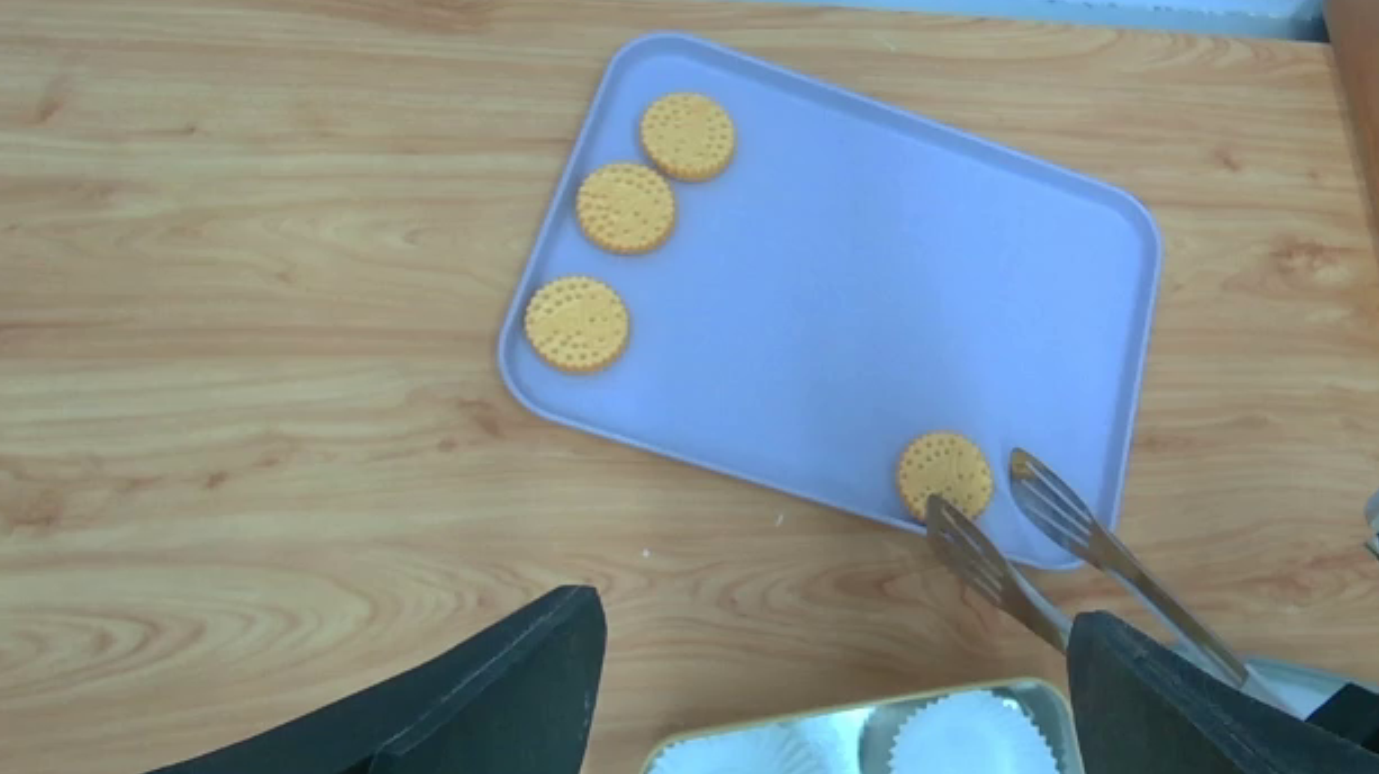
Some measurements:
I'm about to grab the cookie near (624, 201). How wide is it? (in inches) about 1.9 inches
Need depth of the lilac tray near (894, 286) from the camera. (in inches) about 19.8 inches
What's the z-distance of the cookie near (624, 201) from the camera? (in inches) about 18.8 inches
